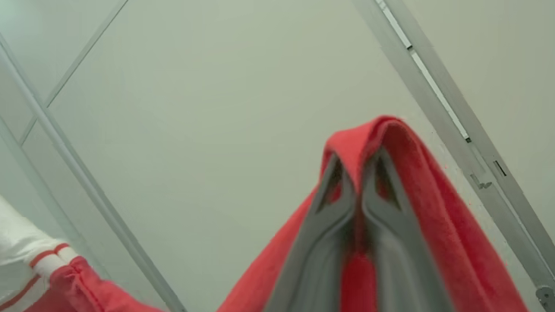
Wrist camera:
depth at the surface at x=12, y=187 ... 46.2 inches
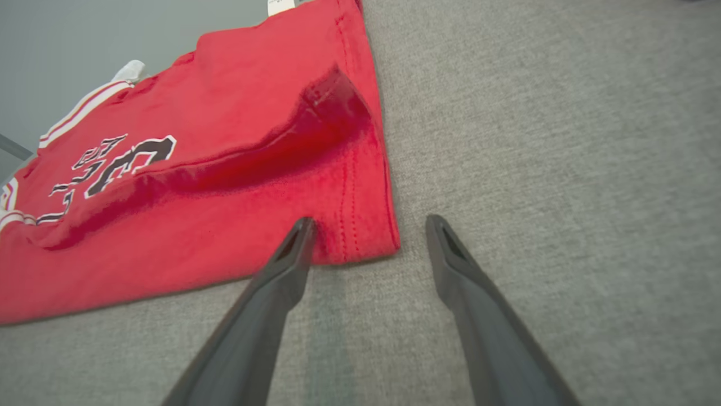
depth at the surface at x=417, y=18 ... 6.6 inches
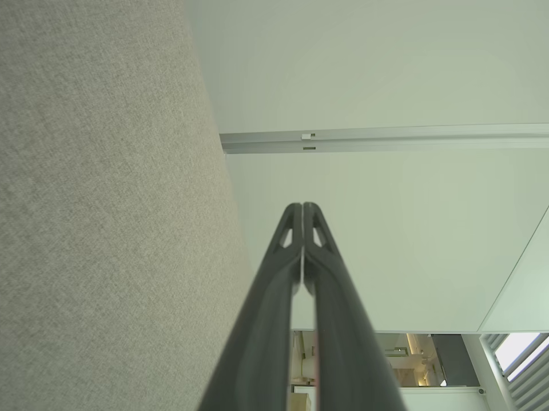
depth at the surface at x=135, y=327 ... 8.9 inches
